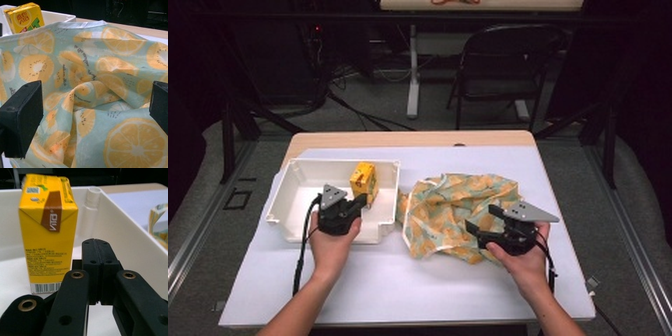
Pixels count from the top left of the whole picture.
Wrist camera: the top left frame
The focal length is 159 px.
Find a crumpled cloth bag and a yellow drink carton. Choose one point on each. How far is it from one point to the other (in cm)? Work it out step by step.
Crumpled cloth bag: pixel (117, 58), depth ~ 19.5 cm
Yellow drink carton: pixel (25, 17), depth ~ 33.0 cm
Difference across the image ~ 19.4 cm
Depth difference = 33.0 - 19.5 = 13.5 cm
Distance = sqrt(difference across the image**2 + depth difference**2) = sqrt(19.4**2 + 13.5**2) = 23.6 cm
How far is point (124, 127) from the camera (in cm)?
12.8
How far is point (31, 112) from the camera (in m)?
0.080
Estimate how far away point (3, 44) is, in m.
0.179
